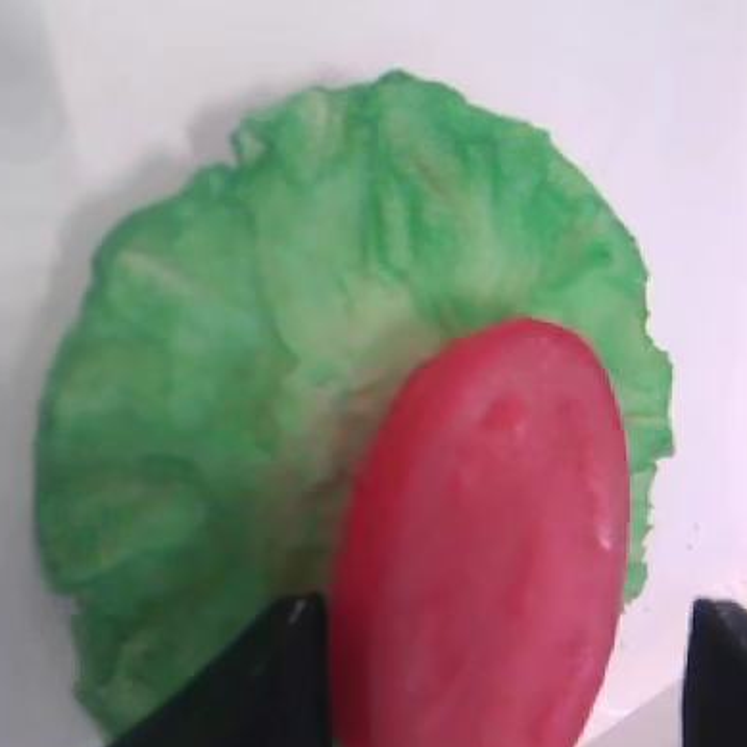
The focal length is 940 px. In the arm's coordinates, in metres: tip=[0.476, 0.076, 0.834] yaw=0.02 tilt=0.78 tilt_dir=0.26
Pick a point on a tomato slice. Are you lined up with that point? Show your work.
Tomato slice: pixel (486, 578)
Where the gripper would land, going straight down: (470, 617)
Offset right in the image ≈ 0.003 m
Offset up in the image ≈ 0.004 m
Image right, in the arm's axes = (cos(yaw), sin(yaw)) = (cos(0.02), sin(0.02)) = (1.000, 0.020)
Image up, in the arm's axes = (-sin(yaw), cos(yaw)) = (-0.020, 1.000)
Move = offset right × image right + offset up × image up = 0.003 × (1.000, 0.020) + 0.004 × (-0.020, 1.000) = (0.003, 0.004) m
Goal = tip + move = (0.476, 0.076) + (0.003, 0.004) = (0.479, 0.080) m
Length of the move = √(0.003² + 0.004²) = 0.005 m
Lined up (within 0.02 m)? 0.005 < 0.02, so yes
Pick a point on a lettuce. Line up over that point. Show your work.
Lettuce: pixel (273, 367)
Where the gripper would land, going straight down: (470, 617)
Offset right in the image ≈ -0.012 m
Offset up in the image ≈ 0.032 m
Image right, in the arm's axes = (cos(yaw), sin(yaw)) = (cos(0.02), sin(0.02)) = (1.000, 0.020)
Image up, in the arm's axes = (-sin(yaw), cos(yaw)) = (-0.020, 1.000)
Move = offset right × image right + offset up × image up = -0.012 × (1.000, 0.020) + 0.032 × (-0.020, 1.000) = (-0.013, 0.032) m
Goal = tip + move = (0.476, 0.076) + (-0.013, 0.032) = (0.463, 0.108) m
Length of the move = √((-0.013)² + 0.032²) = 0.035 m
Lined up before the move (within 0.02 m)? 0.035 ≥ 0.02, so no
